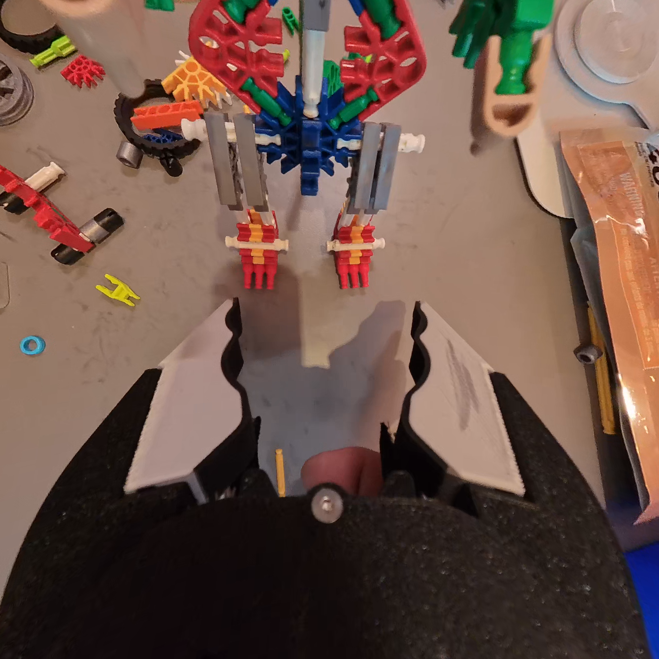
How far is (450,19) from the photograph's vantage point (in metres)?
0.187

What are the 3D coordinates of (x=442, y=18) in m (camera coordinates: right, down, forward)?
(0.076, -0.210, 0.187)

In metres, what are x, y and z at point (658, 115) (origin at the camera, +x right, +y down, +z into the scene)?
(0.229, -0.149, 0.192)

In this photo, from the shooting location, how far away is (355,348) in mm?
167

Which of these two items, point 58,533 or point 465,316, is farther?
point 465,316

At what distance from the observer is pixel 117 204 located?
156 mm

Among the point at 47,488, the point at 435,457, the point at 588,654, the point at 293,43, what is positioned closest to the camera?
the point at 588,654

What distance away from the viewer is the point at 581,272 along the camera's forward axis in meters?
0.178

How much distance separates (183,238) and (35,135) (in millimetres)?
96

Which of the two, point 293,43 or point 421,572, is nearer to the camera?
point 421,572

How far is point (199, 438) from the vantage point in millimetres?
67

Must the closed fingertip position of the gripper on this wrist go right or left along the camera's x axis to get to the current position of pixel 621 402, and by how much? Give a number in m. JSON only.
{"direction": "right", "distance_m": 0.171}

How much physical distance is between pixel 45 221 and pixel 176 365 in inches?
4.36

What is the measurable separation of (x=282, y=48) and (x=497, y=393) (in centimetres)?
22.9

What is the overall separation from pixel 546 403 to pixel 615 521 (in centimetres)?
8.7

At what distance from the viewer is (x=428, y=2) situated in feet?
0.611

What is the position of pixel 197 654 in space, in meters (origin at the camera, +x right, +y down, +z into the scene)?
(-0.017, 0.043, 0.036)

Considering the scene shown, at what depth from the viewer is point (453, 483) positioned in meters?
0.062

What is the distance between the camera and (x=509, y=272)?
0.181 m

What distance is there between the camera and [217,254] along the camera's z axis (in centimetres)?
16.1

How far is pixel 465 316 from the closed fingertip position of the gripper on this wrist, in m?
0.089

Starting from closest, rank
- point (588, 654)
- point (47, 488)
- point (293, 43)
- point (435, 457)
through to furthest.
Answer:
point (588, 654), point (435, 457), point (47, 488), point (293, 43)

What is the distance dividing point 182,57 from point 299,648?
25.0 cm

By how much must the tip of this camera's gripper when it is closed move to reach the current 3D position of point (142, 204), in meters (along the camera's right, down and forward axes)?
(-0.107, -0.057, 0.005)

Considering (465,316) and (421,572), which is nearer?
(421,572)

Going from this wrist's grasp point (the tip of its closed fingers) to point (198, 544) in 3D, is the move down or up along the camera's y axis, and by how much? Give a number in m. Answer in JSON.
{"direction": "down", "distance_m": 0.051}

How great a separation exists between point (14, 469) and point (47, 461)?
0.049ft
